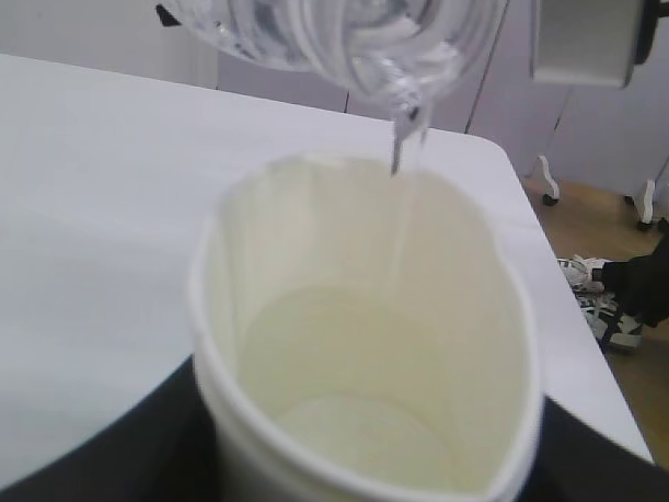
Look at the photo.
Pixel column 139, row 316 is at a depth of 26cm.
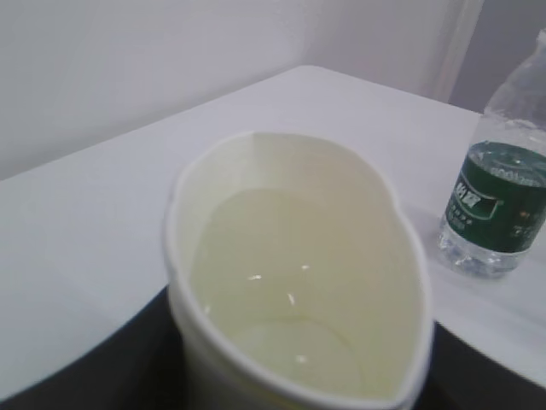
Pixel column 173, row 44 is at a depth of 42cm.
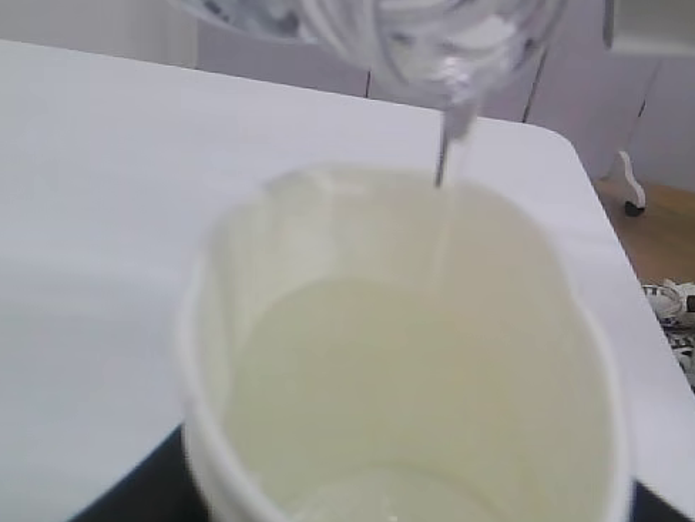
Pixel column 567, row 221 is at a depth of 40cm.
